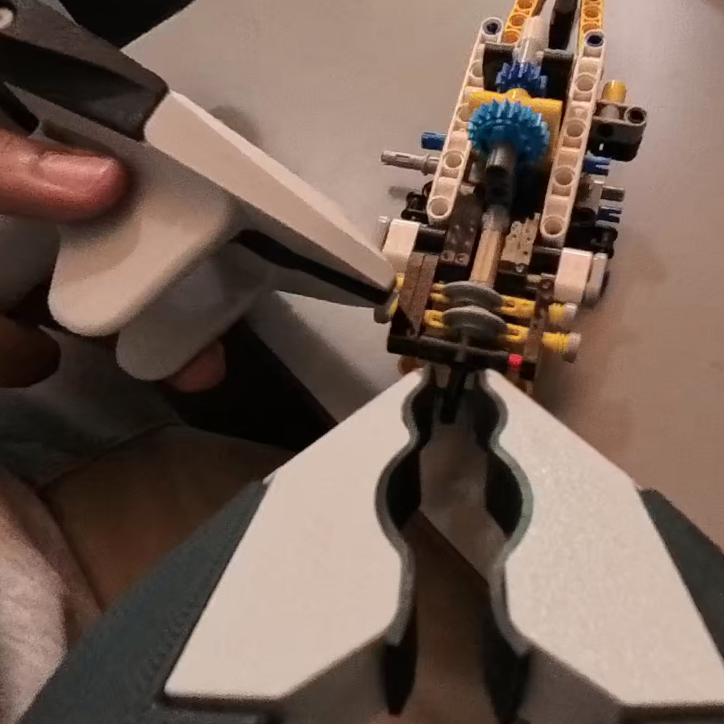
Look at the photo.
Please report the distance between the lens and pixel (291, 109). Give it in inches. 10.2 inches
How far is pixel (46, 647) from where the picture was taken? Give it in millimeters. 148 millimeters
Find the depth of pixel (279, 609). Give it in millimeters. 73 millimeters
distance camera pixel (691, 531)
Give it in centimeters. 7.6 centimeters
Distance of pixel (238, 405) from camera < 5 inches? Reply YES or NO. NO
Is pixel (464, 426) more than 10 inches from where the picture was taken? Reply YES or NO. NO
